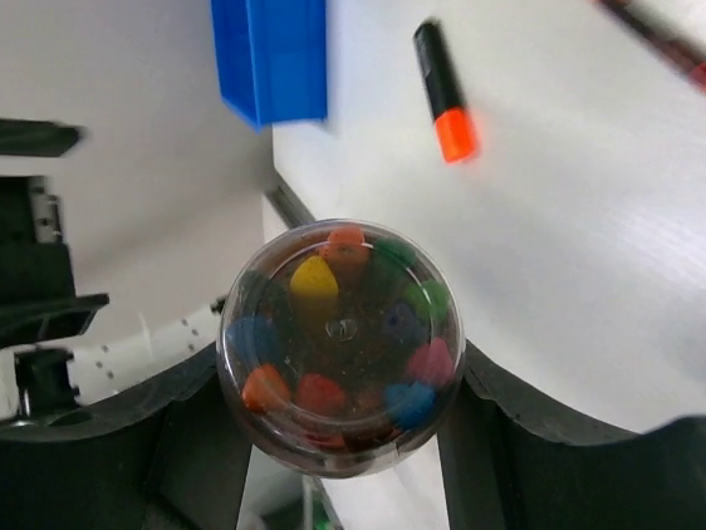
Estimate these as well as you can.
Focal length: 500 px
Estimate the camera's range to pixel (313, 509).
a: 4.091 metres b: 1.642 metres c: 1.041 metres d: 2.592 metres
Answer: c
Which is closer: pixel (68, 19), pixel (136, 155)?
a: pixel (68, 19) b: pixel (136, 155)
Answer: a
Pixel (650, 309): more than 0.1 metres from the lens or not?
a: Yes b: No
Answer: a
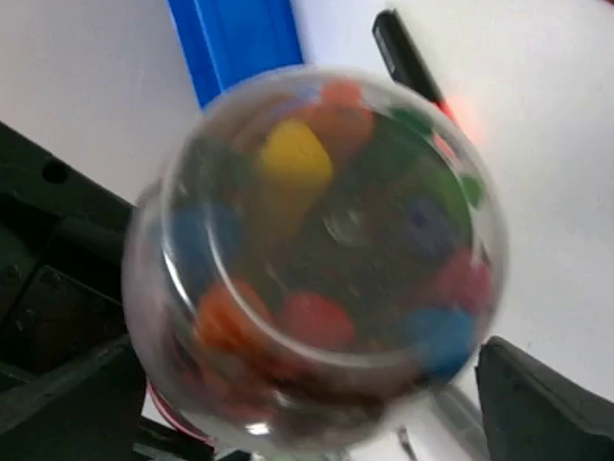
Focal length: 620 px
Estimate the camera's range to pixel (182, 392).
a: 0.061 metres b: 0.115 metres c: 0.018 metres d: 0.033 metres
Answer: b
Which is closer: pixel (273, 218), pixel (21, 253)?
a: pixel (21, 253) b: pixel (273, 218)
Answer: b
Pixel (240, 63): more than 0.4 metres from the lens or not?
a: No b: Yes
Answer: b
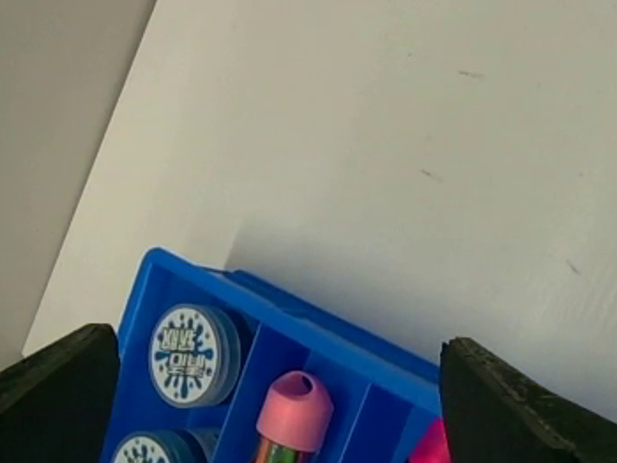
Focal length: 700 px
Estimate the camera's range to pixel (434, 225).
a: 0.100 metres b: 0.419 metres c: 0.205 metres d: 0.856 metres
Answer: b
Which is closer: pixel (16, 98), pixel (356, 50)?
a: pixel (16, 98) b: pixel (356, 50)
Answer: b
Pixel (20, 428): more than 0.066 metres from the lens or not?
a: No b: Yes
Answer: b
